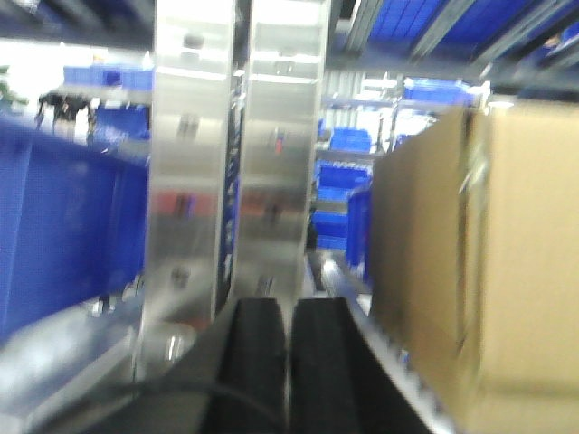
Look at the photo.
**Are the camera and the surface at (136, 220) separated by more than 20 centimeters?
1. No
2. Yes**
2.

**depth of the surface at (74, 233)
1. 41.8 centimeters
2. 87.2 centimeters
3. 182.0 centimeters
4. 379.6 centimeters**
1.

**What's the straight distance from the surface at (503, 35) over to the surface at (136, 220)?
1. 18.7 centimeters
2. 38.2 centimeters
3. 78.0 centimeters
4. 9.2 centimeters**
3.

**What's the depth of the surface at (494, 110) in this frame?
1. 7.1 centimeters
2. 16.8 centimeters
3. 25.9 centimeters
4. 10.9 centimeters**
3.

